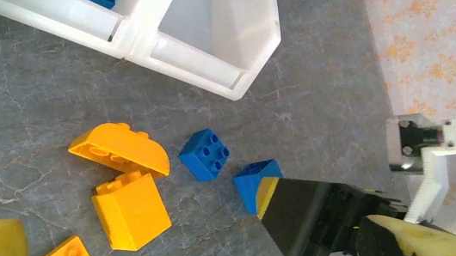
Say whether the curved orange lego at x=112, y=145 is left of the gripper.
yep
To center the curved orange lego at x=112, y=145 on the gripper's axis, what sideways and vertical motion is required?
1.9 in to the left and 1.6 in down
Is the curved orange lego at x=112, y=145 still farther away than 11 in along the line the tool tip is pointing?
nope
